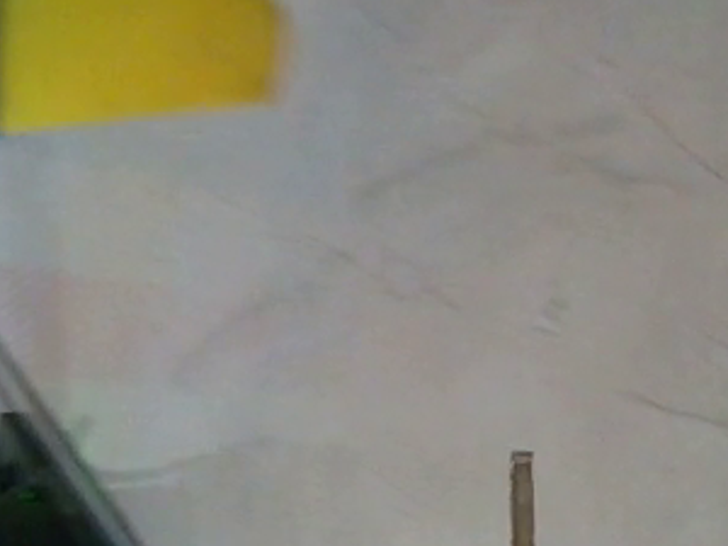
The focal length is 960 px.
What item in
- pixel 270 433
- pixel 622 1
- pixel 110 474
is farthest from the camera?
pixel 110 474

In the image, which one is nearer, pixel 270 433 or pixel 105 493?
pixel 270 433

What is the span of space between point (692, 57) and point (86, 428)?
1.155 ft

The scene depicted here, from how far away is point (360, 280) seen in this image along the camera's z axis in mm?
293

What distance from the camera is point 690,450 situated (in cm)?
18.7

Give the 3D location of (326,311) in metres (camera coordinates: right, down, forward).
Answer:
(-0.011, 0.013, 0.306)

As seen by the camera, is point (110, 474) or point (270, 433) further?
point (110, 474)

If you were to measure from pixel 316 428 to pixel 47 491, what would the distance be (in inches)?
9.01

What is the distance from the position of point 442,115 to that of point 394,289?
2.02 inches

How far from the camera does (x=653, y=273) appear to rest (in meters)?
0.20

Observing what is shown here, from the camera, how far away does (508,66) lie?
0.814 ft

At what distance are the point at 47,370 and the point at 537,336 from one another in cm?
35.5

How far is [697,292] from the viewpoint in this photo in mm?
191

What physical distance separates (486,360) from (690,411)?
6.4 centimetres

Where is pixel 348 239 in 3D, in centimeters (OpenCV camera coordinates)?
(-0.4, -1.0, 30.0)

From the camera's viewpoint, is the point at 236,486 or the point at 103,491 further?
the point at 103,491

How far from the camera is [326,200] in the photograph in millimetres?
313

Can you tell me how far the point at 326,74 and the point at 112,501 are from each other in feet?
0.72

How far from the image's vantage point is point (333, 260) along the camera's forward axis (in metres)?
0.31

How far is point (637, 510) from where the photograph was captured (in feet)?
0.65

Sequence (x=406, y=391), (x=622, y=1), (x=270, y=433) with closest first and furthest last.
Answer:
(x=622, y=1) → (x=406, y=391) → (x=270, y=433)

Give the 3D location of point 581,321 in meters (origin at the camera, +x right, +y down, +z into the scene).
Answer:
(0.050, 0.011, 0.217)

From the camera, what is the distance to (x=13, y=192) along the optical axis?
1.952 feet
